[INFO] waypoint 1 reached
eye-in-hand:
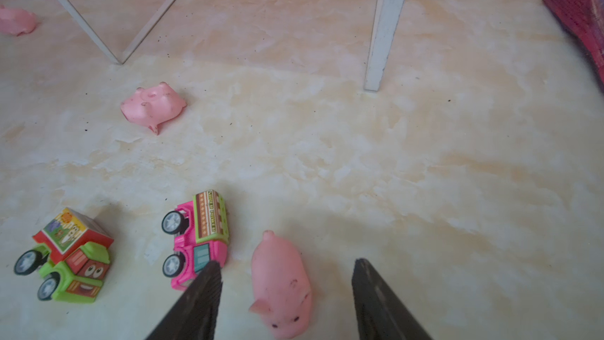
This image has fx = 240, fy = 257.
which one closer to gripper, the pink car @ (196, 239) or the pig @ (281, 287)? the pig
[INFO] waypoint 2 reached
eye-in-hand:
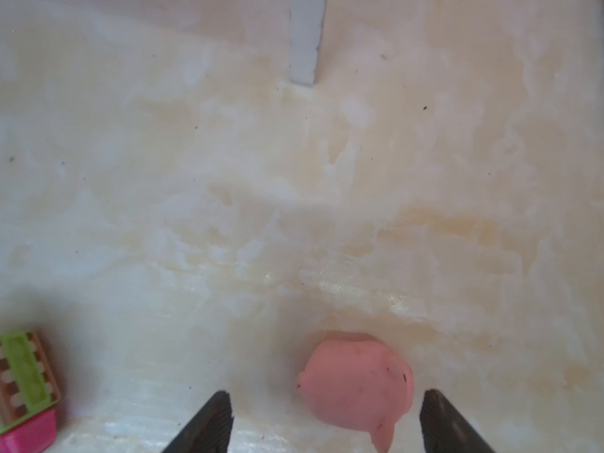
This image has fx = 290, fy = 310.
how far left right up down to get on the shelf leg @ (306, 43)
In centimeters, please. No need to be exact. left by 1 cm, then up by 10 cm
